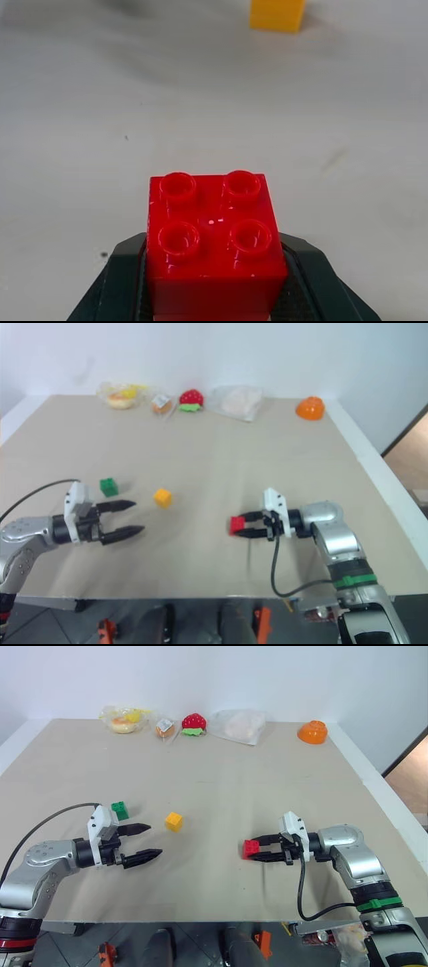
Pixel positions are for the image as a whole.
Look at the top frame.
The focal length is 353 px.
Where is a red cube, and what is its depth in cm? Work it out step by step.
Pixel: (211, 248)
Opposite edges: (147, 257), (281, 253)
Span in pixels = √((281 − 147)² + (257 − 253)²) = 134 px
Actual span ≈ 2.9 cm
Distance = focal length × actual span / span in pixels = 353 × 2.9 / 134 = 7.6 cm
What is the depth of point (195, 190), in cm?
8.3
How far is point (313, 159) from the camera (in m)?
0.15
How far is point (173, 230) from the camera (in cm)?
7.7
